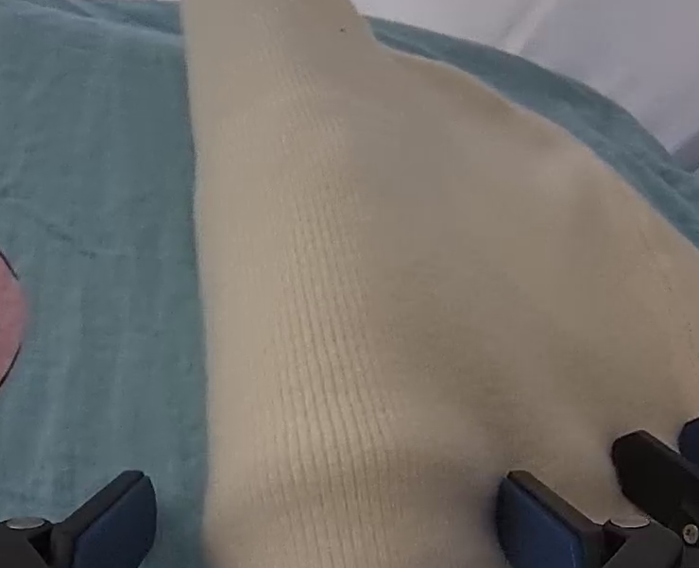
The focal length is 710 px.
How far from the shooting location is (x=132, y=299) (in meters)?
0.189

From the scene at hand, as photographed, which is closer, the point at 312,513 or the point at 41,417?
the point at 312,513

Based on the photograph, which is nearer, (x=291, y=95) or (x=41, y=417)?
(x=41, y=417)

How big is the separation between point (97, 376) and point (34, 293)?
3.0 cm

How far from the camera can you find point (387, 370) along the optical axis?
0.140m

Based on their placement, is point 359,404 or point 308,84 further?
point 308,84

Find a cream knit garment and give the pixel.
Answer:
[413,299]

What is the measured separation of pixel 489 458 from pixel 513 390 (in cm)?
2.2

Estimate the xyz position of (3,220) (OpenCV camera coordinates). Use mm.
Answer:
(-98, -19, 184)

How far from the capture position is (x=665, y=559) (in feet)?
0.282

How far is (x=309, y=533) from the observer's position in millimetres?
121

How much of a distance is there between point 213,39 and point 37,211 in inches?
3.28

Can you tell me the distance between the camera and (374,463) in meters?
0.127

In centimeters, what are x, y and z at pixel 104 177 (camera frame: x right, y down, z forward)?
(-7.6, -3.4, 21.0)

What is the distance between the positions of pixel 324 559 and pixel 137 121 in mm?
168

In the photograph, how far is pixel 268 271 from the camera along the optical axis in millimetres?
158

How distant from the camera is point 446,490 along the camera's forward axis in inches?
5.07

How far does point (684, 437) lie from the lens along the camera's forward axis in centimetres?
19.4
